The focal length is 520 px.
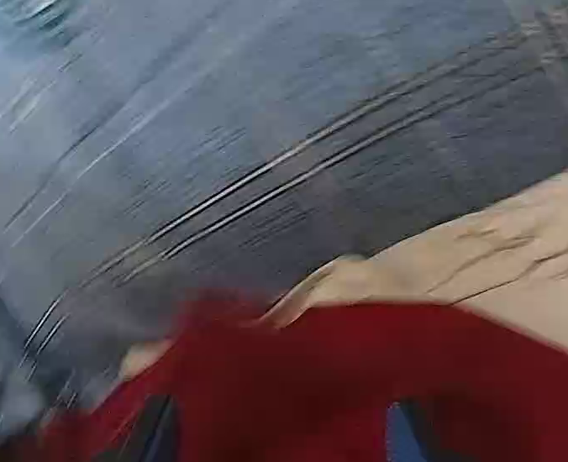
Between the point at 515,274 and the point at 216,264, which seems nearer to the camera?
the point at 515,274

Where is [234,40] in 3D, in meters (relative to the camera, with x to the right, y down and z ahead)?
(-0.028, -0.111, 0.286)

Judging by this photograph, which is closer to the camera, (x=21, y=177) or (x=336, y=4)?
(x=336, y=4)

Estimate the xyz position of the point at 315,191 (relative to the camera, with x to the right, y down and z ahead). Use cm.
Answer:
(1.9, -2.4, 31.1)

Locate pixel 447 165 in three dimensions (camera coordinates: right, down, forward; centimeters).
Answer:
(9.0, -3.7, 27.3)

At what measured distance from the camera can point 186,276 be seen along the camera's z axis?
0.383m

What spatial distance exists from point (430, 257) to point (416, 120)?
7.5 cm

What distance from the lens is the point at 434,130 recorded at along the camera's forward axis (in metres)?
0.265

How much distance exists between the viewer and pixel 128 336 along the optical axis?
44.9 centimetres

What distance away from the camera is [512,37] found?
0.732ft

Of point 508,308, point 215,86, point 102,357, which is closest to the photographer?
point 508,308

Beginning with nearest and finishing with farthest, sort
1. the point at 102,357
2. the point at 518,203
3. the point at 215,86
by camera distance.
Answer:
the point at 518,203 < the point at 215,86 < the point at 102,357

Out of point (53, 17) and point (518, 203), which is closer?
point (518, 203)

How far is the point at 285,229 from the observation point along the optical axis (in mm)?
333

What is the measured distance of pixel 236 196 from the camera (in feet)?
1.092

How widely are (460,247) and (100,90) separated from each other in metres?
0.258

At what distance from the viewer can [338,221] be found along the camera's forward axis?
316 millimetres

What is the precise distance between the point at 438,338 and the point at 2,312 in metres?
0.496

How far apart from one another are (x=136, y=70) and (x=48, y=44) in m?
0.085

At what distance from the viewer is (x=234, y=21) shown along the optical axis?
0.280 metres

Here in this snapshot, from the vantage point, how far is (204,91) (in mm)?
308

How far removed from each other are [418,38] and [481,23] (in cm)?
3.3

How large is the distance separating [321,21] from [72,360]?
44.1cm
